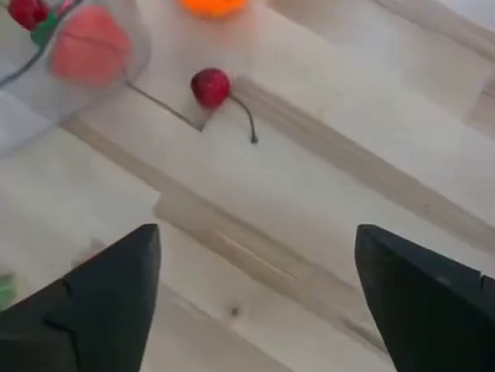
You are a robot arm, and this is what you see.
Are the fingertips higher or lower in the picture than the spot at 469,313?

higher

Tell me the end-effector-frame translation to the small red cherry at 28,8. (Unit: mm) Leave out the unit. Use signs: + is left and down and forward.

[126, -62, 153]

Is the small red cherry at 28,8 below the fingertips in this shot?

no

